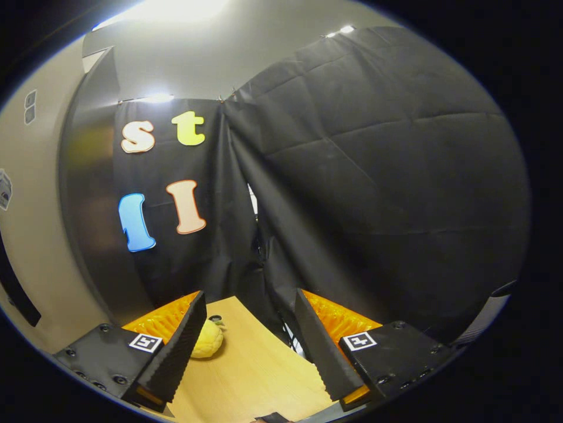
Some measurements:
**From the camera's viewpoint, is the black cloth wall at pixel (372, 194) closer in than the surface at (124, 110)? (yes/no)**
Yes.

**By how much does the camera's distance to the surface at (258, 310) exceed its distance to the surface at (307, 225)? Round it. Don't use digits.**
Twenty-four centimetres.

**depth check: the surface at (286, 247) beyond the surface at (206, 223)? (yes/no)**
No.

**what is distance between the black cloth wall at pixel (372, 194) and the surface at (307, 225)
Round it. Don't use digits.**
Thirty-one centimetres.

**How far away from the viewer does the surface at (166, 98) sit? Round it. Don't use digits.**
Eighty-one centimetres.

